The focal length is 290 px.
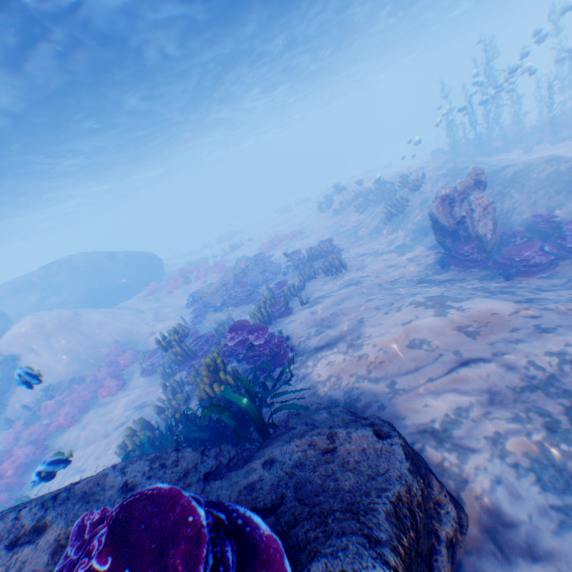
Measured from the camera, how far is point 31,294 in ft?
81.9

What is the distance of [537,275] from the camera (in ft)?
25.9

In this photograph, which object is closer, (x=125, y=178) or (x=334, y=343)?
(x=334, y=343)

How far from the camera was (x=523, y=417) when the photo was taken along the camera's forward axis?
3533 mm

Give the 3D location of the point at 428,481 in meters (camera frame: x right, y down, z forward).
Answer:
(1.51, 2.07, 3.03)

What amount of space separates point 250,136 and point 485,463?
53.8 metres

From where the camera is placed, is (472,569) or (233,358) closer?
(472,569)

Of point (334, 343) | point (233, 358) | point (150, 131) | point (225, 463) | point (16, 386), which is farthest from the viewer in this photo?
point (150, 131)

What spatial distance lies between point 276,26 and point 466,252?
16.9 metres

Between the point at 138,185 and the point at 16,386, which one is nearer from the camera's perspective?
the point at 16,386

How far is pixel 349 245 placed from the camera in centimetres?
1734

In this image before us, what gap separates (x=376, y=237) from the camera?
54.0ft

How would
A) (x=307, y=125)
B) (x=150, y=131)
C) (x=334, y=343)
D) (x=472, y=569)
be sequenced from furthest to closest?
1. (x=307, y=125)
2. (x=150, y=131)
3. (x=334, y=343)
4. (x=472, y=569)

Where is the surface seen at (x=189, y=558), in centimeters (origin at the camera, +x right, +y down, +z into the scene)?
(-56, 157, 165)

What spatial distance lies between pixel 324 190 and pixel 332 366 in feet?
136

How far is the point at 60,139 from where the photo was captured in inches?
719

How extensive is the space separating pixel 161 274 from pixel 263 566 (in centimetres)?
3000

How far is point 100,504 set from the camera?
307 cm

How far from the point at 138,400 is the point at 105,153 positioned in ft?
74.5

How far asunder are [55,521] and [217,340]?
25.6 ft

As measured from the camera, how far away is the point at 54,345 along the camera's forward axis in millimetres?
15477

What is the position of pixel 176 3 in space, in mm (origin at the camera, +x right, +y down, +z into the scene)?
(-4325, -11173, 11297)

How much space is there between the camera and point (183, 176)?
196 feet
